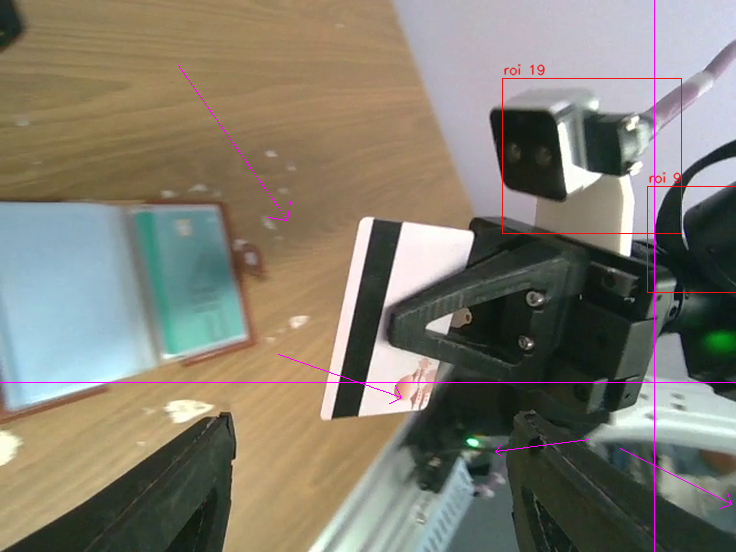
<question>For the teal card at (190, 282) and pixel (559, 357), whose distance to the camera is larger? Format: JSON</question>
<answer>{"result": "teal card at (190, 282)"}</answer>
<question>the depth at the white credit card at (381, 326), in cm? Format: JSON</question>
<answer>{"result_cm": 18.0}</answer>
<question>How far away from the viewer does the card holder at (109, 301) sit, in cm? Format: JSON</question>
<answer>{"result_cm": 23.9}</answer>
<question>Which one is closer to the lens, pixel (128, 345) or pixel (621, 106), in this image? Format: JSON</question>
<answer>{"result": "pixel (128, 345)"}</answer>
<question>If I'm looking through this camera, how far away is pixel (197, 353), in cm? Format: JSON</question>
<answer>{"result_cm": 27.6}</answer>
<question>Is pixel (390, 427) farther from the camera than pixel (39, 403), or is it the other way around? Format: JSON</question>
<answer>{"result": "pixel (390, 427)"}</answer>
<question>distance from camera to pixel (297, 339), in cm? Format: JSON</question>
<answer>{"result_cm": 34.9}</answer>
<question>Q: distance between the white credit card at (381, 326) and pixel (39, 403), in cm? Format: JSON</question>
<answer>{"result_cm": 16.7}</answer>
